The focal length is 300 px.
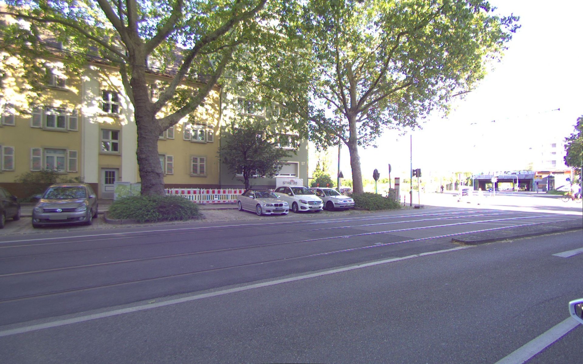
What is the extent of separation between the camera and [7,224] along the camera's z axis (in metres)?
11.4

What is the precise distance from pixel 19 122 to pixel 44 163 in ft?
9.81

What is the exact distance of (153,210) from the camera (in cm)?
1291

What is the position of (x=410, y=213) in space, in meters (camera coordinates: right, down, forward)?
(6.10, 1.45, 15.56)

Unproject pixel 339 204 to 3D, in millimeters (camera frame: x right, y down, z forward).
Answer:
(2930, 1226, 19104)

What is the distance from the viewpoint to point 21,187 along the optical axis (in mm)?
18483

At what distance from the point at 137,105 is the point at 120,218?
204 inches

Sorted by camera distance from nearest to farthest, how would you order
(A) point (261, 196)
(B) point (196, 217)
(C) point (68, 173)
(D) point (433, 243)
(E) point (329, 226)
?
(D) point (433, 243) → (E) point (329, 226) → (B) point (196, 217) → (A) point (261, 196) → (C) point (68, 173)

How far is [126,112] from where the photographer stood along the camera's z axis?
23760 millimetres

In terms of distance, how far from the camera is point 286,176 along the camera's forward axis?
3053 cm

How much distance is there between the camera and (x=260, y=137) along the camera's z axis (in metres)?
26.0

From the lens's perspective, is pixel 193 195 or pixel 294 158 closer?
pixel 193 195

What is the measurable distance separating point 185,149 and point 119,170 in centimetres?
536

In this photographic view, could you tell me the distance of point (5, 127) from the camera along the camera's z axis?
2005 centimetres

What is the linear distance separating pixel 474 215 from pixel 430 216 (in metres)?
2.61

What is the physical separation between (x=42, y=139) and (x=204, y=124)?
11676 millimetres

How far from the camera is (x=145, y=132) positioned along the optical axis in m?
14.0

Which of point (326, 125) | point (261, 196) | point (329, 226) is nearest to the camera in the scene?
point (329, 226)

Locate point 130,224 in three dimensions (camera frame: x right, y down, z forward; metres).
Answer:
(-6.32, 1.51, 11.56)

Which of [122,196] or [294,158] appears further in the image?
[294,158]

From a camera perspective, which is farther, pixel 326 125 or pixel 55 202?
pixel 326 125

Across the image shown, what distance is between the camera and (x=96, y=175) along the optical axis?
22.7 meters

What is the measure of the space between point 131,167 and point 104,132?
758 centimetres
